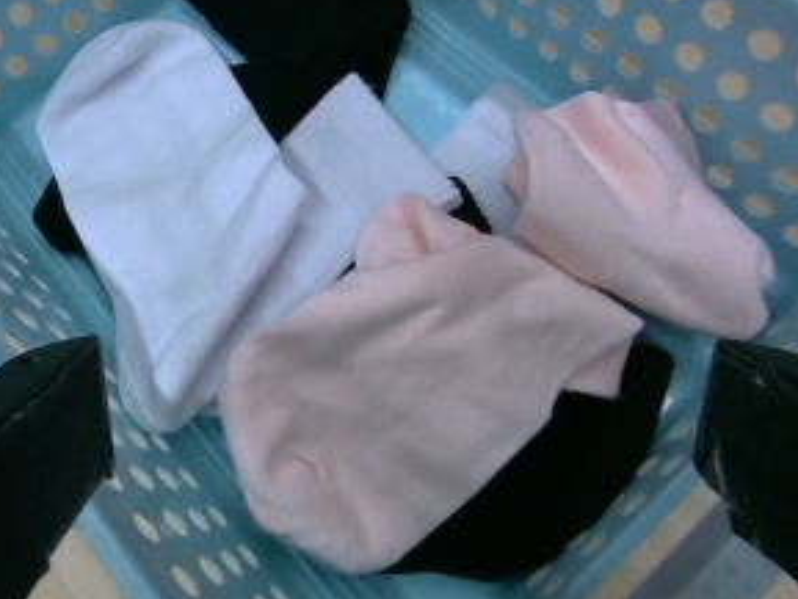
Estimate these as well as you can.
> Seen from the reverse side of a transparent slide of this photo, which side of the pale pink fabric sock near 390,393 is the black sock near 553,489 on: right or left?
left
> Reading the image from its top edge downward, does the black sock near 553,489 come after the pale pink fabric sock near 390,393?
yes
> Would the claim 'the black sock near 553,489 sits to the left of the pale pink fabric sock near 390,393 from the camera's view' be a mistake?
yes
